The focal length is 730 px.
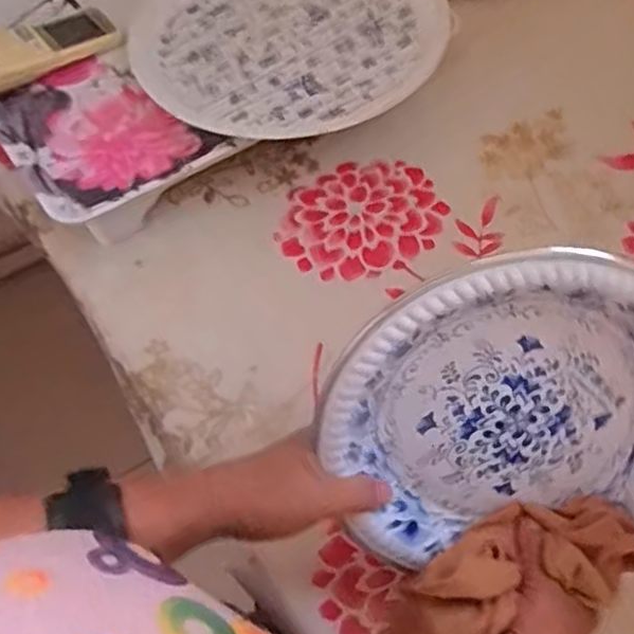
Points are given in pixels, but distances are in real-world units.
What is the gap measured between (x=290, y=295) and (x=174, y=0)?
0.338 metres

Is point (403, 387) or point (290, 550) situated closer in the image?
point (403, 387)

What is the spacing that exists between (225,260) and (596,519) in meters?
0.410

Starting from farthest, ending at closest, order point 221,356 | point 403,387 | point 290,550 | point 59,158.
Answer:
point 59,158
point 221,356
point 290,550
point 403,387

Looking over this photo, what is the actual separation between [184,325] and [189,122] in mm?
185

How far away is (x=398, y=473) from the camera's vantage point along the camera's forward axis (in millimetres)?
457

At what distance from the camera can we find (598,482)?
1.512 feet

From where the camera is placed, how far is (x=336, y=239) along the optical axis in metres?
0.703

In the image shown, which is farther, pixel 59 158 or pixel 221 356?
pixel 59 158

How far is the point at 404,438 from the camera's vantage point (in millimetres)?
445

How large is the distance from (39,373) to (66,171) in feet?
4.089

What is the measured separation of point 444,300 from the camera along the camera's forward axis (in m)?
0.369

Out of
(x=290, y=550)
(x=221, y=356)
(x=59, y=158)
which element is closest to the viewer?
(x=290, y=550)

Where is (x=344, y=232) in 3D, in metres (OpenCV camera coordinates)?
(0.034, -0.075, 0.706)

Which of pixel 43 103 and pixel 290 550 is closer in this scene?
pixel 290 550

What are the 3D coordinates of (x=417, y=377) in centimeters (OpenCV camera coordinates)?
(6.2, 3.7, 42.3)

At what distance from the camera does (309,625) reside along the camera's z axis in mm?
523

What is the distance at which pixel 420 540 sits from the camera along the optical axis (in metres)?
0.465

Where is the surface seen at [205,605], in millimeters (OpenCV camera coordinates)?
(-43, 121, 306)

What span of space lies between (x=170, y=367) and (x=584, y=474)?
0.357 metres

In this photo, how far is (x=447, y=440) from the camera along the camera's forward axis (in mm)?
446

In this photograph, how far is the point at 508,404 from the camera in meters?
0.433
